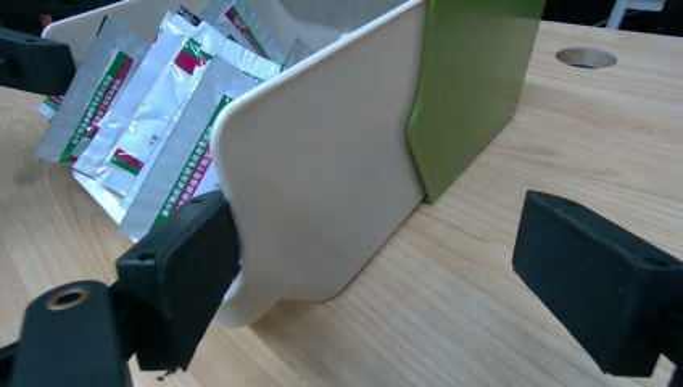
(1) Depth to pixel (182, 220), please. Report lengths in inches.
Solution: 2.7
(2) Depth to pixel (66, 187), please. Report lengths in inches.
Solution: 9.9
(3) Depth to pixel (437, 128), please. Report lengths in inches.
Solution: 6.4
(4) Depth to pixel (190, 332), please. Report lengths in inches.
Solution: 2.5
